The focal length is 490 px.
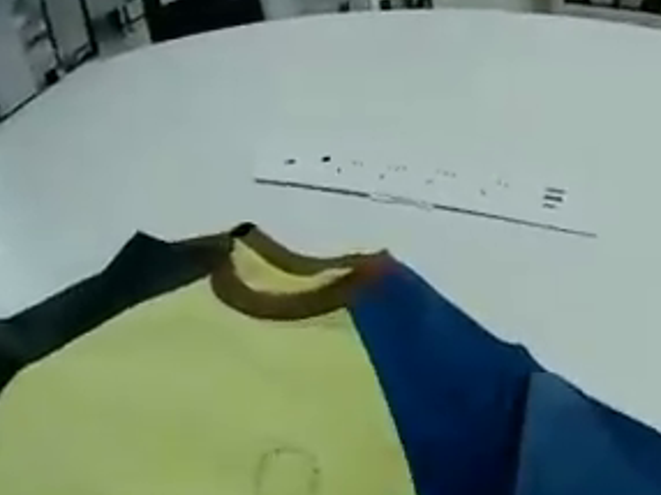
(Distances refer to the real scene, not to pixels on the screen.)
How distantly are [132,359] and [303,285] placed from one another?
0.409 ft

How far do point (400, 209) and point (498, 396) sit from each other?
6.82 inches

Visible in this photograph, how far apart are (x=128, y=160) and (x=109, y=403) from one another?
1.285 feet

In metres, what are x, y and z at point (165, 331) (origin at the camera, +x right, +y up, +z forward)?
(-0.112, -0.051, 0.306)

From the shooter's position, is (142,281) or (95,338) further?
(142,281)

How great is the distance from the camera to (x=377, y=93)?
53.7 cm

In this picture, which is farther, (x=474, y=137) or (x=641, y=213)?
(x=474, y=137)

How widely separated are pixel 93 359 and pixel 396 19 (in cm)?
76.6

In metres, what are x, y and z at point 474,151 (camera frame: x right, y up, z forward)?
(0.117, 0.082, 0.389)

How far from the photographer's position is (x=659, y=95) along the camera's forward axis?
16.66 inches

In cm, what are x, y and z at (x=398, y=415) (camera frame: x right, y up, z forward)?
(2.9, -7.7, 21.4)

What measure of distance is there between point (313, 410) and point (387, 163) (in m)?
0.237

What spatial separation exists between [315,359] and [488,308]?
0.324ft

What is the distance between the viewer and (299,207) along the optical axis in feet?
1.264

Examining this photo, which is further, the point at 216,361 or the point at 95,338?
the point at 95,338

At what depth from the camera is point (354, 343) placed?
0.255 m

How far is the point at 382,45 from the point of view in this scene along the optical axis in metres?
0.703

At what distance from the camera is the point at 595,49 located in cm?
56.1

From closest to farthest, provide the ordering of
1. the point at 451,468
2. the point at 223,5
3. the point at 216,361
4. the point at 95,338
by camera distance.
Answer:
the point at 451,468
the point at 216,361
the point at 95,338
the point at 223,5

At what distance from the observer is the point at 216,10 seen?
2.429 meters

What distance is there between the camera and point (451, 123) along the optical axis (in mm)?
440

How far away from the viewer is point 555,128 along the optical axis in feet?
1.299

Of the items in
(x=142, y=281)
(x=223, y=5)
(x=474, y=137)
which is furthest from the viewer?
(x=223, y=5)
